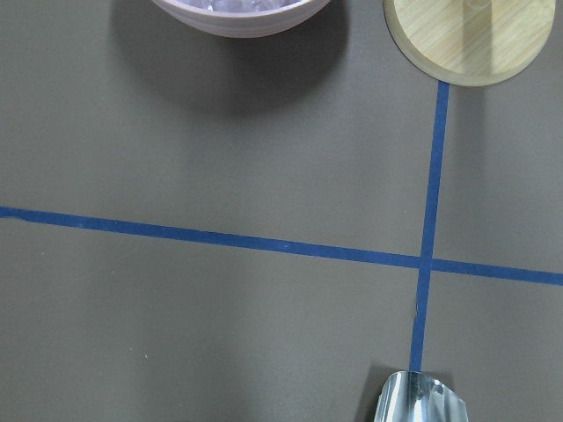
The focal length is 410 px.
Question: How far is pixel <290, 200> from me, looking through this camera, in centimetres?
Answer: That's 34.3 centimetres.

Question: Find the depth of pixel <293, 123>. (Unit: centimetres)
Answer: Roughly 34.8 centimetres from the viewpoint.

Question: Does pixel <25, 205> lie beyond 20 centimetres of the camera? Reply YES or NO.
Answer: YES

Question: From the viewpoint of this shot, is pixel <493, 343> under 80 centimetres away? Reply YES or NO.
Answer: YES

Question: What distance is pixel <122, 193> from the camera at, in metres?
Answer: About 0.338 metres.

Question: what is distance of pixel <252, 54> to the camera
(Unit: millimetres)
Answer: About 351 millimetres.

